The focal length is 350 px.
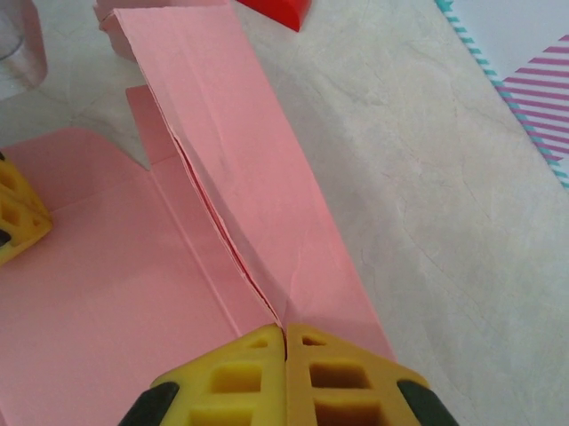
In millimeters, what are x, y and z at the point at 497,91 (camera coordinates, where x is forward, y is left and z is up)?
(299, -188, 106)

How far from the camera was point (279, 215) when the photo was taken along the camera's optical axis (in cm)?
10.5

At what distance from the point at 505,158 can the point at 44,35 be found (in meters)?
0.333

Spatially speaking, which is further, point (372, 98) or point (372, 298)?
point (372, 98)

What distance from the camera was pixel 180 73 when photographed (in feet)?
0.338

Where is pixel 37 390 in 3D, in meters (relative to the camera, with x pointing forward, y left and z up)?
(0.154, 0.108, -0.079)

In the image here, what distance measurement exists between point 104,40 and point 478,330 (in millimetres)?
299

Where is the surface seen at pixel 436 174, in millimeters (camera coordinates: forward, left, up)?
(254, -114, 29)

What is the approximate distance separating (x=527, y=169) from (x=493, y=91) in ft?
0.240

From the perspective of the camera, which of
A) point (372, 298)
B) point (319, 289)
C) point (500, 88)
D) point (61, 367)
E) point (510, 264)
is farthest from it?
point (500, 88)

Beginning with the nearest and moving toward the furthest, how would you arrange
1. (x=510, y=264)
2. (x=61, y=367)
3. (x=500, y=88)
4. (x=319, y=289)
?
(x=319, y=289) < (x=61, y=367) < (x=510, y=264) < (x=500, y=88)

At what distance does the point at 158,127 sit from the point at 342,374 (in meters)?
0.174

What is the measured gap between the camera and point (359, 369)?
69 mm

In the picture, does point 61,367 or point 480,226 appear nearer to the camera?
point 61,367

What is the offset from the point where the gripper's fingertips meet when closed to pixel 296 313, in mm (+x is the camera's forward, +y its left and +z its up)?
(5, -3, 7)

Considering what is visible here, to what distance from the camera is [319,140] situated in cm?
23.3

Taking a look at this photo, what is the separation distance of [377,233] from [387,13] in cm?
19.2

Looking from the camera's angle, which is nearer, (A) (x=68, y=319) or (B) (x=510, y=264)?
(A) (x=68, y=319)

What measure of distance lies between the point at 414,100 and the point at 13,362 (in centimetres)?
29.3

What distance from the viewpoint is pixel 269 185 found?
0.106m

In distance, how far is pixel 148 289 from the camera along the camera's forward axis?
17.8 cm

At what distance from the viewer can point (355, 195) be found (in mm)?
229

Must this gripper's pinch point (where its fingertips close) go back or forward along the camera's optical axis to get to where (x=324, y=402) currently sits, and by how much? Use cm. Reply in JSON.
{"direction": "back", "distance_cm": 3.5}

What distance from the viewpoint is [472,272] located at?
238 mm

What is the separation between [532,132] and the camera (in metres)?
0.312

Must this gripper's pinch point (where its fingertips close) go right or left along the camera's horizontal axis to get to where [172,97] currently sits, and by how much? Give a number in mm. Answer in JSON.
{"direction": "left", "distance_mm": 33}

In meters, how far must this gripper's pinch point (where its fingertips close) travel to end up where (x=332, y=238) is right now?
0.036
